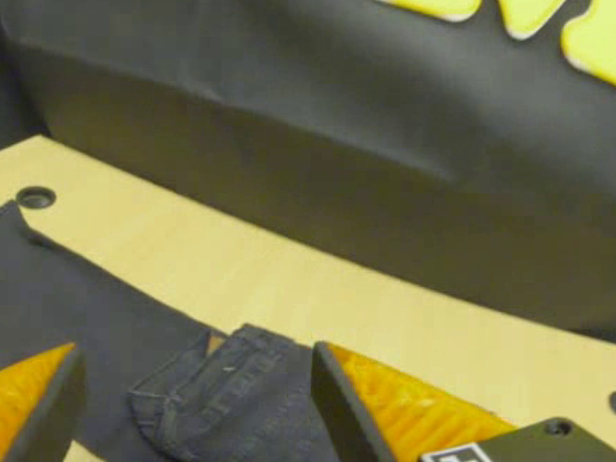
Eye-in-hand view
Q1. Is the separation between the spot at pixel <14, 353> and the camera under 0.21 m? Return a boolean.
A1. False

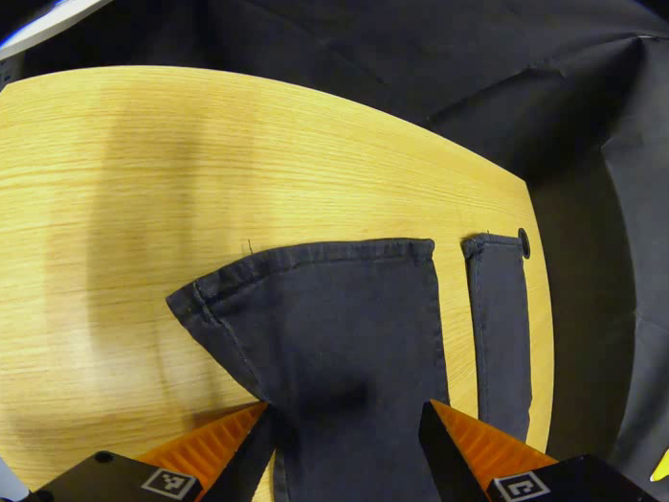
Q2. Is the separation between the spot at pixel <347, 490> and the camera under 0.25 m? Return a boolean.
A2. True

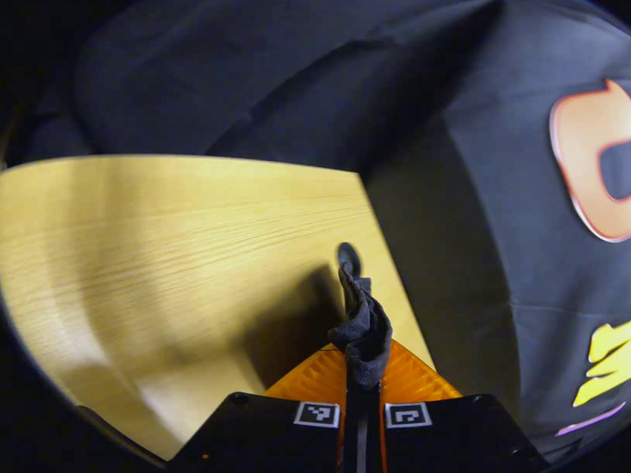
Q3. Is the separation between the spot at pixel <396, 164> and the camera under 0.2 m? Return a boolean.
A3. False

